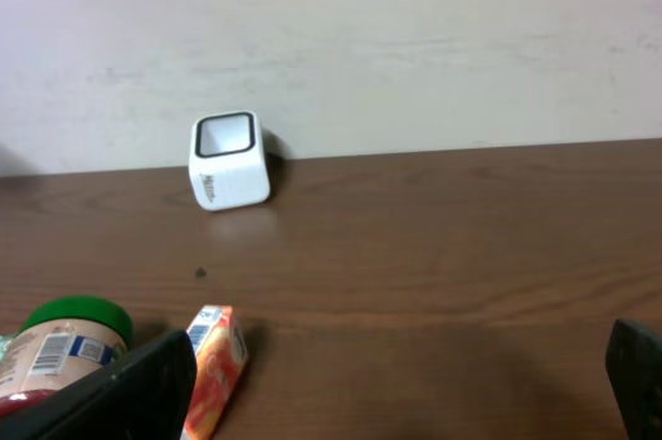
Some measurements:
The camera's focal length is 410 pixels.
Question: Euclidean distance, fingertips → the jar? In meters, please. Reply in plain English.
Answer: Right now, the jar is 0.253 metres from the gripper tips.

